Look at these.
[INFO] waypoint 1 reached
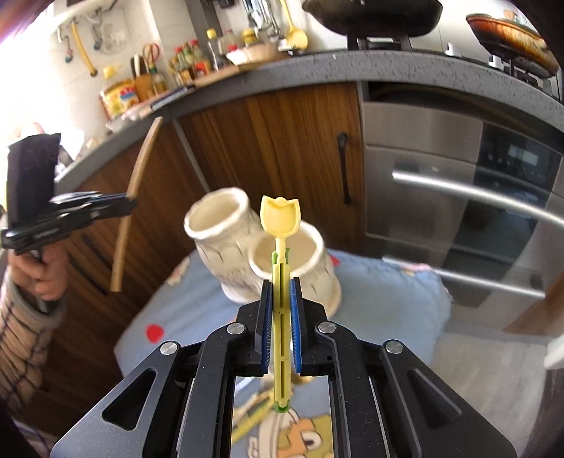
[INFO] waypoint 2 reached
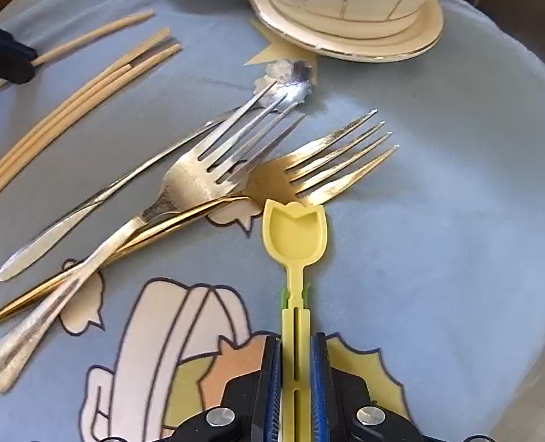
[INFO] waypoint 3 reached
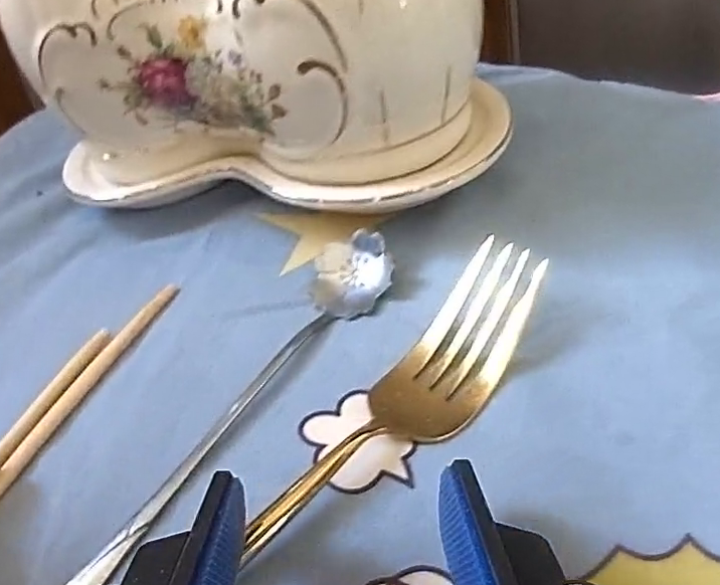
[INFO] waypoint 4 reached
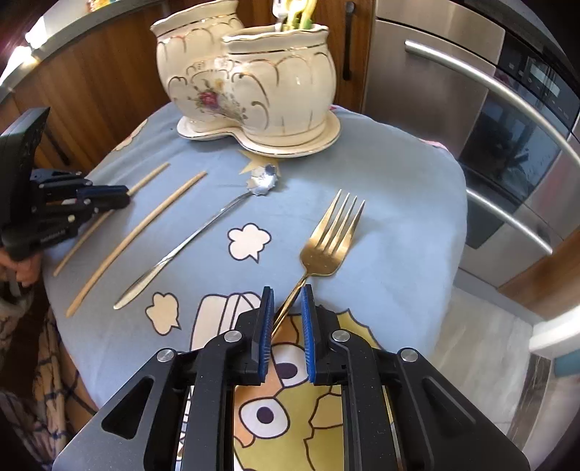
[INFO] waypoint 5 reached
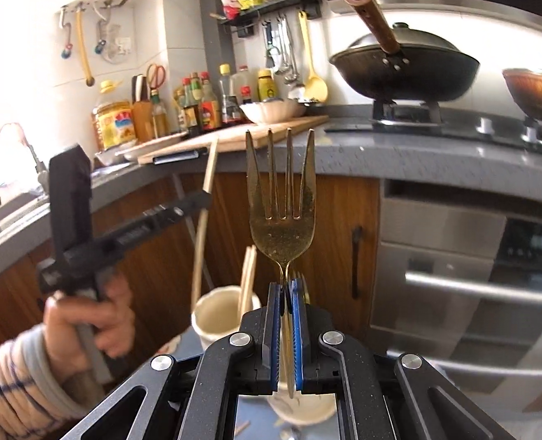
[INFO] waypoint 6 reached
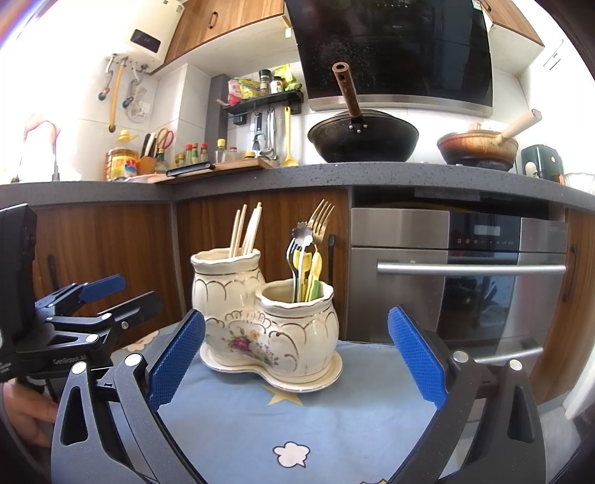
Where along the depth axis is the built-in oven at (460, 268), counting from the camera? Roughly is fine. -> Relative to the camera, the built-in oven at (460, 268) sits at a depth of 34 centimeters.
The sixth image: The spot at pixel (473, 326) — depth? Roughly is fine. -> Seen from the camera, the spot at pixel (473, 326) lies at a depth of 38 centimeters.
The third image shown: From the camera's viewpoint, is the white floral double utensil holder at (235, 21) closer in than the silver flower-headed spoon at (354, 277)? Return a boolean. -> true
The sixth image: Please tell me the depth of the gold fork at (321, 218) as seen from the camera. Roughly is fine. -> The picture puts the gold fork at (321, 218) at a depth of 30 centimeters.
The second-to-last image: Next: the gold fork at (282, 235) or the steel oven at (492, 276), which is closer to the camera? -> Between the gold fork at (282, 235) and the steel oven at (492, 276), the one more in the foreground is the gold fork.
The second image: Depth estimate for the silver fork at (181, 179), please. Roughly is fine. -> The silver fork at (181, 179) lies at roughly 14 centimeters from the camera.
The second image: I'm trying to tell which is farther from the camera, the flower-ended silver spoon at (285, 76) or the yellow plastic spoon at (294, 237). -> For the flower-ended silver spoon at (285, 76) versus the yellow plastic spoon at (294, 237), the deeper object is the flower-ended silver spoon.
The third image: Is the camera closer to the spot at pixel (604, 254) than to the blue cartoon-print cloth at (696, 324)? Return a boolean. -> false
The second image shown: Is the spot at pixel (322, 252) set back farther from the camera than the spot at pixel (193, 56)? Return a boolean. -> false
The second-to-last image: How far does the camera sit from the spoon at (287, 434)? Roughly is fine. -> The range from the camera to the spoon at (287, 434) is 24 centimeters.
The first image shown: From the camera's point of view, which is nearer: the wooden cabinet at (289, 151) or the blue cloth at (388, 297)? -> The wooden cabinet at (289, 151) and the blue cloth at (388, 297) differ in depth, and the closer of them is the blue cloth.
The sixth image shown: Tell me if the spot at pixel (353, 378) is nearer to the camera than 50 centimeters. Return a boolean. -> true
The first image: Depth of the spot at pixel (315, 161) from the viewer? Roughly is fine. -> The estimated depth of the spot at pixel (315, 161) from the camera is 41 centimeters.
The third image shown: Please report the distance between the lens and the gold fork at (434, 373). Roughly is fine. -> The gold fork at (434, 373) appears at a camera distance of 16 centimeters.
